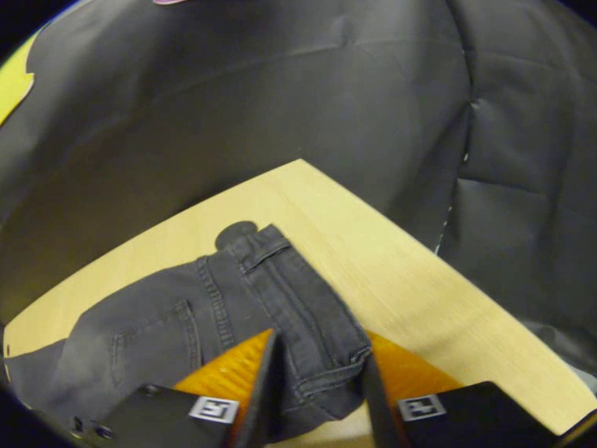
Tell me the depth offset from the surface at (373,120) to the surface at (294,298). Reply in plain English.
Just about -20.9 cm.
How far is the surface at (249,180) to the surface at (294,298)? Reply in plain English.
Close to 27.0 cm.
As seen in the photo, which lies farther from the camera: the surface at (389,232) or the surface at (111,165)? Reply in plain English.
The surface at (111,165) is the more distant one.
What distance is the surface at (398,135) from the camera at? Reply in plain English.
The camera is 38.9 cm from the surface at (398,135).
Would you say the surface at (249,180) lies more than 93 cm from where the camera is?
no
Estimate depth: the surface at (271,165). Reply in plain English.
40.7 cm, roughly.
